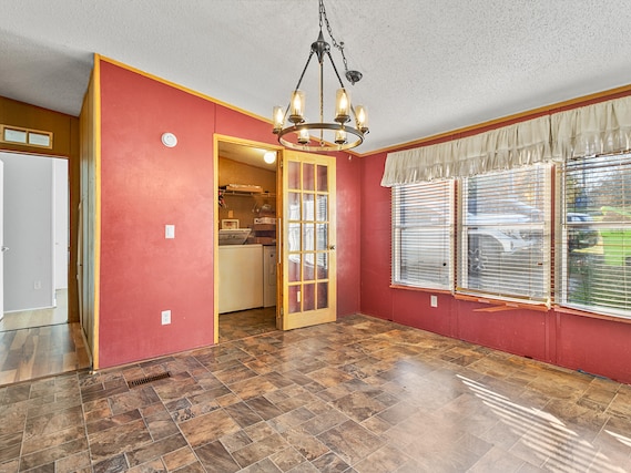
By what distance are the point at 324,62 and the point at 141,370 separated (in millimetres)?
2980

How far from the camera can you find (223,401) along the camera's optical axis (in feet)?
7.79

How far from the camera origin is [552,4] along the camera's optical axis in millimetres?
1872

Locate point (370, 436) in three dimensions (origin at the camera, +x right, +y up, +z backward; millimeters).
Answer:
(327, -1180, -1961)

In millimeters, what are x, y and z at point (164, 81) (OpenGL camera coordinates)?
(-1441, 1485, -3208)

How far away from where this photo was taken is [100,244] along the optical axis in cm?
290

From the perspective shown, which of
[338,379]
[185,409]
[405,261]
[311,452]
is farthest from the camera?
[405,261]

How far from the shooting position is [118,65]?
9.69ft

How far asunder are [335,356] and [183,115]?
2.81 meters

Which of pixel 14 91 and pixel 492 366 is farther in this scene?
pixel 14 91

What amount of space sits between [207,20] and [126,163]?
145cm

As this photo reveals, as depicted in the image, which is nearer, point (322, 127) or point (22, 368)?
point (322, 127)

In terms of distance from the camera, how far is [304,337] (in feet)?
12.5

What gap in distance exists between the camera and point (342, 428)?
2050mm

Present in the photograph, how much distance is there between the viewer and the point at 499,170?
324 centimetres

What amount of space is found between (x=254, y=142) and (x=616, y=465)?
12.6 feet

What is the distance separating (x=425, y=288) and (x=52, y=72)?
451 cm

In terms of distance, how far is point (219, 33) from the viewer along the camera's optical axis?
2430 millimetres

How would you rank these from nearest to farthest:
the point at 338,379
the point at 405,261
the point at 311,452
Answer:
the point at 311,452, the point at 338,379, the point at 405,261

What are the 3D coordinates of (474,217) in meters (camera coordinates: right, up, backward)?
(1.72, 0.20, -3.60)

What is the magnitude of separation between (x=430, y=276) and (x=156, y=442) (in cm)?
322

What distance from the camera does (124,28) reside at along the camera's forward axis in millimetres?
2457

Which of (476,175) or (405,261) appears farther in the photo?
(405,261)
